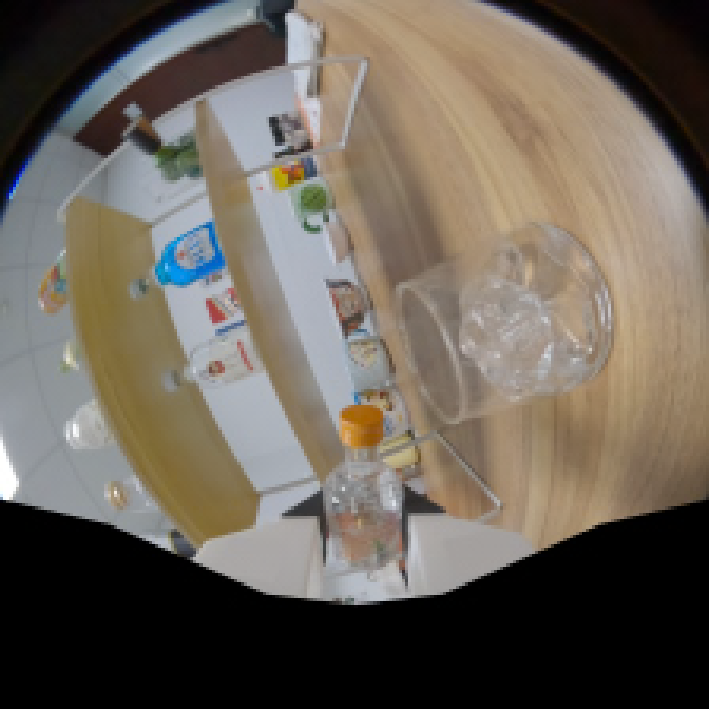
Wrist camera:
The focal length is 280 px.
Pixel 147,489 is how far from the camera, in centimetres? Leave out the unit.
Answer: 17.7
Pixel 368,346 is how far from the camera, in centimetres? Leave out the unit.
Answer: 60.7
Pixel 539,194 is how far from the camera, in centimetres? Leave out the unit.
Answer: 8.9
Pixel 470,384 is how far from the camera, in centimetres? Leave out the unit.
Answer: 8.5
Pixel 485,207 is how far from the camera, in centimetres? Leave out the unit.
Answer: 13.4
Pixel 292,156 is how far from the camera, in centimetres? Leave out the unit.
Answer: 30.7
